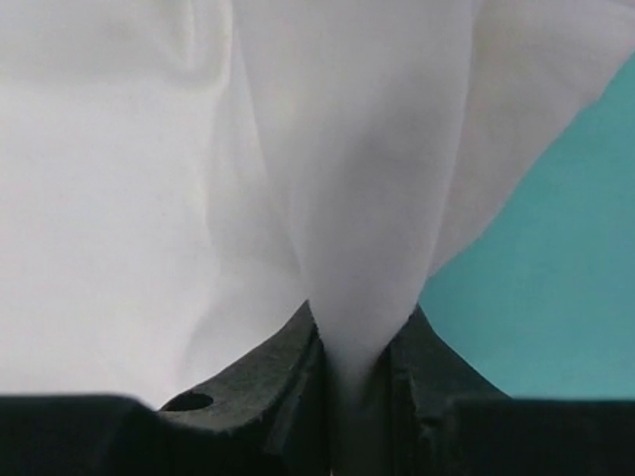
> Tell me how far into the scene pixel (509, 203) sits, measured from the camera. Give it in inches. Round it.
Around 9 inches
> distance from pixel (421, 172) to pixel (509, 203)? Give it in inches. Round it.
Around 5 inches
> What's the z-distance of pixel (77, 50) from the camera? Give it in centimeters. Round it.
Around 19 centimeters
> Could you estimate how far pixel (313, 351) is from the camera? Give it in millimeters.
Around 99 millimeters
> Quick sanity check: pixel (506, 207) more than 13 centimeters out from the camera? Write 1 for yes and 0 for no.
1
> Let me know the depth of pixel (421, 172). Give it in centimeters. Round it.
Around 13 centimeters
